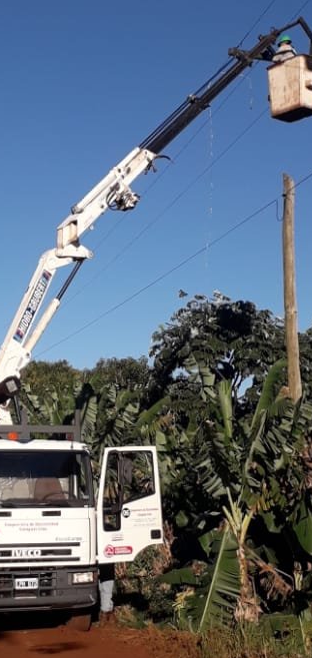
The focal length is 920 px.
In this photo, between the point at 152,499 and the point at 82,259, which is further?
the point at 82,259

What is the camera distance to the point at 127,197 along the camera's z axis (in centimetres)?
1583

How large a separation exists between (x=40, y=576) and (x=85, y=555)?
0.62 metres

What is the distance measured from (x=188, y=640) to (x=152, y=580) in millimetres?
5233

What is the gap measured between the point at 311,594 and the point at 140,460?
18.9 feet

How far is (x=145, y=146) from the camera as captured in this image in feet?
52.1

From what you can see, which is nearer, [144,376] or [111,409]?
[111,409]

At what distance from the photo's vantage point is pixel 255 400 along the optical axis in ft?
61.7

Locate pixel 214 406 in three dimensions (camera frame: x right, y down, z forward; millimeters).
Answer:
(787, 1051, 12407)

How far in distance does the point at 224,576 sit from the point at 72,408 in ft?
26.9

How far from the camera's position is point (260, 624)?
11.1 meters

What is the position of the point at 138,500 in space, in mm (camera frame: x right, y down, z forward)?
(-234, 2300, 12309)

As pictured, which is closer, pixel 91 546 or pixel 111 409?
pixel 91 546

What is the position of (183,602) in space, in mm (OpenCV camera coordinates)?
(349, 3482, 11653)

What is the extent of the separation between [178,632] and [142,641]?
51 centimetres

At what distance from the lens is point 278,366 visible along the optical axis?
1250 cm

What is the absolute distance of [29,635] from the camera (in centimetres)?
1174

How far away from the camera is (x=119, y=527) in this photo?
39.5 feet

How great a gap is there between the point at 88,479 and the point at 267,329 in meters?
10.4

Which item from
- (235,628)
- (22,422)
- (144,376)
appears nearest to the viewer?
(235,628)

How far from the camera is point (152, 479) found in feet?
41.3

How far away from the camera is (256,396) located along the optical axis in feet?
64.1

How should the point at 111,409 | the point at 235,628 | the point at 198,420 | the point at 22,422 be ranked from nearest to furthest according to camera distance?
the point at 235,628 → the point at 22,422 → the point at 198,420 → the point at 111,409
